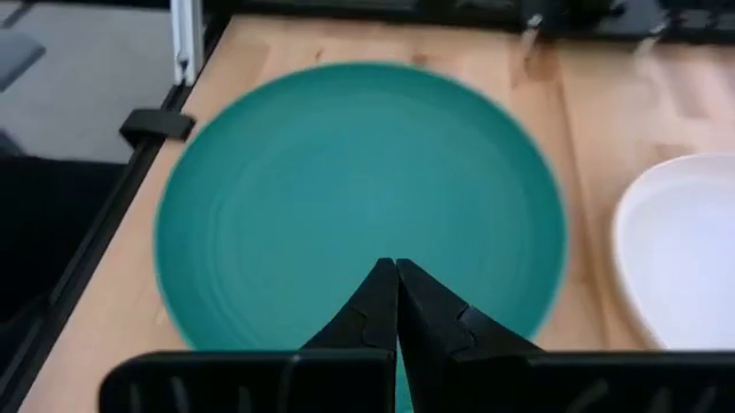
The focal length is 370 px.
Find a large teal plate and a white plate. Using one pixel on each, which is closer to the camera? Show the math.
Large teal plate: at (363, 164), depth ≈ 28.6 cm
White plate: at (674, 213), depth ≈ 25.4 cm
Depths: 25.4 < 28.6
Closer: white plate
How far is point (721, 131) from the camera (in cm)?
29.9
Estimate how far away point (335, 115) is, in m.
0.30
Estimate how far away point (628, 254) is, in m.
0.24
